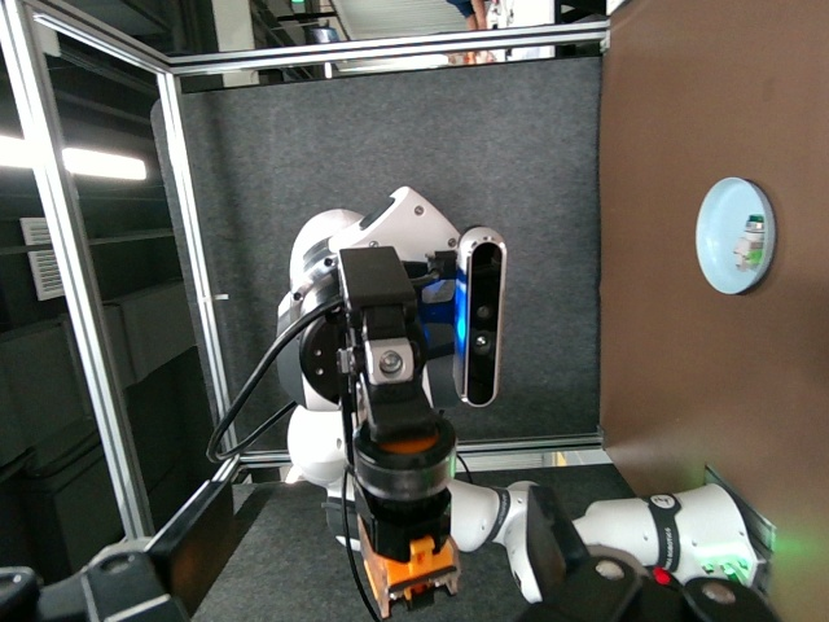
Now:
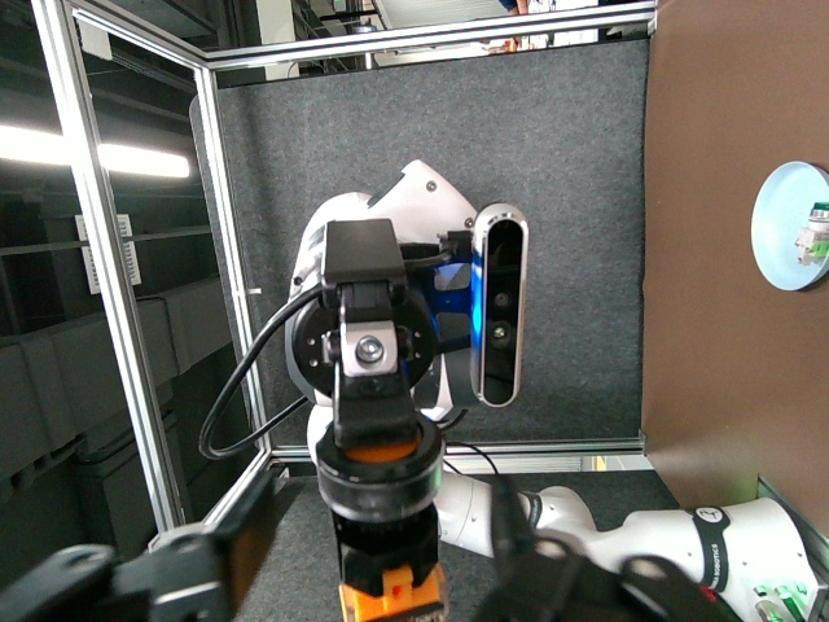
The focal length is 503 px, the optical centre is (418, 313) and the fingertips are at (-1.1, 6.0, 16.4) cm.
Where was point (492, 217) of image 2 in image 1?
[475, 240]
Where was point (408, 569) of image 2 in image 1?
[430, 539]
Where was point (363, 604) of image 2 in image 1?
[392, 569]
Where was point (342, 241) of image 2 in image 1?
[359, 269]
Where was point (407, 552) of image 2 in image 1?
[429, 525]
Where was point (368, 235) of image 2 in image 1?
[379, 262]
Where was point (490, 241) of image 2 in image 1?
[473, 261]
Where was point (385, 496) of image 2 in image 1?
[415, 479]
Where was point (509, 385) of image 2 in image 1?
[489, 387]
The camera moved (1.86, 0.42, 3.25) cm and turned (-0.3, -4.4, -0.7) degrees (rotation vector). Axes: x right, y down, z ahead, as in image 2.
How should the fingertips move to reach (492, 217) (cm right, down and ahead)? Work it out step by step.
Match in image 1: (475, 240)
Lens distortion: small
With the camera's turn undone = (475, 240) rotated by (0.3, 4.4, 0.7) degrees = (516, 237)
Disparity in x = 516 - 492 = 24 px
Pixels from centre = 516 - 418 = 98 px
Depth = (focal length * move right - pixels from centre * move ahead) / disparity = (503 * 1.86 - 98 * 3.25) / 24 = (935.58 - 318.5) / 24 = 617.08 / 24 = 25.7 cm
Right of the camera = (x - centre x) * depth / focal length = (492 - 418) * 25.7 / 503 = 3.8 cm
Down from the camera = (y - centre y) * depth / focal length = (217 - 313) * 25.7 / 503 = -4.9 cm
From the fingertips = (right, down, depth) - fingertips = (3.8, -4.9, 25.7) - (-1.1, 6.0, 16.4) = (4.9, -10.9, 9.3) cm
Between the fingers? no
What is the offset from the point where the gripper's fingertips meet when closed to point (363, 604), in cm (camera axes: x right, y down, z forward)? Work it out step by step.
Match in image 1: (392, 569)
Lens distortion: small
With the camera's turn undone = (392, 569) rotated by (0.3, 4.4, 0.7) degrees = (428, 565)
Disparity in x = 428 - 363 = 65 px
Pixels from centre = 428 - 418 = 10 px
Depth = (focal length * move right - pixels from centre * move ahead) / disparity = (503 * 1.86 - 10 * 3.25) / 65 = (935.58 - 32.5) / 65 = 903.08 / 65 = 13.9 cm
Right of the camera = (x - centre x) * depth / focal length = (363 - 418) * 13.9 / 503 = -1.5 cm
Down from the camera = (y - centre y) * depth / focal length = (604 - 313) * 13.9 / 503 = 8.0 cm
From the fingertips = (right, down, depth) - fingertips = (-1.5, 8.0, 13.9) - (-1.1, 6.0, 16.4) = (-0.4, 2.0, -2.5) cm
Between the fingers? no
